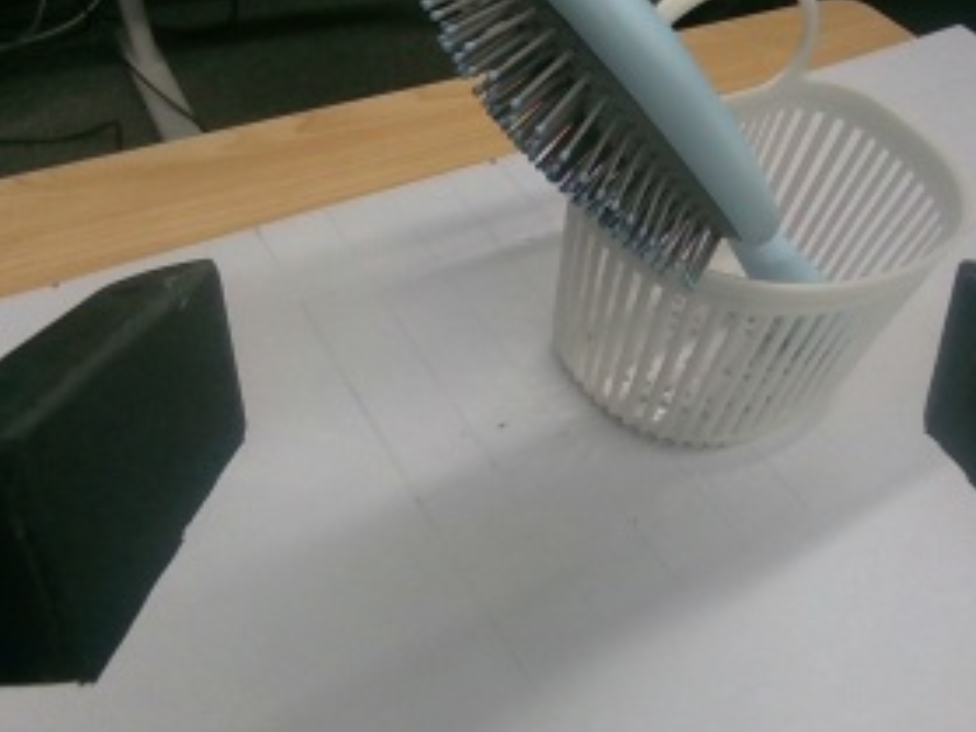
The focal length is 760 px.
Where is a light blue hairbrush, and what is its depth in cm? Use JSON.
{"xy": [599, 99], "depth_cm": 16.1}
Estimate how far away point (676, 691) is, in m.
0.230
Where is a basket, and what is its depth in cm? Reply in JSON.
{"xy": [711, 362], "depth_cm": 24.2}
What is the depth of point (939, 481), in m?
0.296
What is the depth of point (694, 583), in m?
0.253
